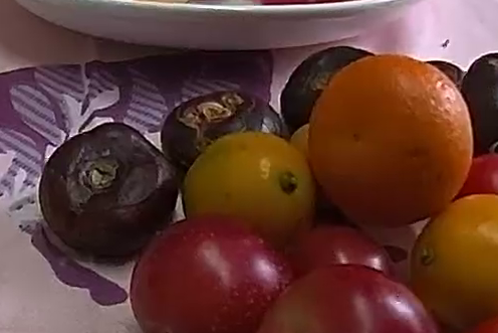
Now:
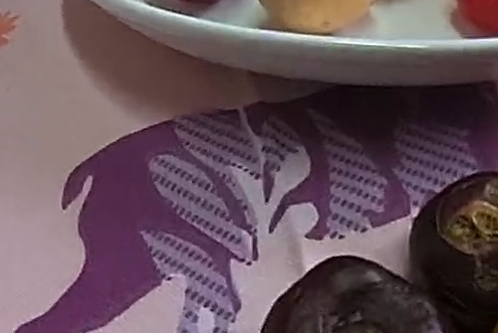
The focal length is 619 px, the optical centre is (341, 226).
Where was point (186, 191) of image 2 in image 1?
[30, 106]
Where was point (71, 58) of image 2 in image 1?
out of view
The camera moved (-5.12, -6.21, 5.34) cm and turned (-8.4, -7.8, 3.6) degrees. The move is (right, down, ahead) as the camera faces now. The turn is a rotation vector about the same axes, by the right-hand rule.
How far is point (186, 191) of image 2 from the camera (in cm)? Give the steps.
Same point in image 1: (30, 106)
Lens distortion: too large to triangulate
Estimated depth ≈ 17.0 cm
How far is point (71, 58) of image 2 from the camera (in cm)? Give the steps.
Same point in image 1: out of view, so can't triangulate
Estimated depth ≈ 20.7 cm
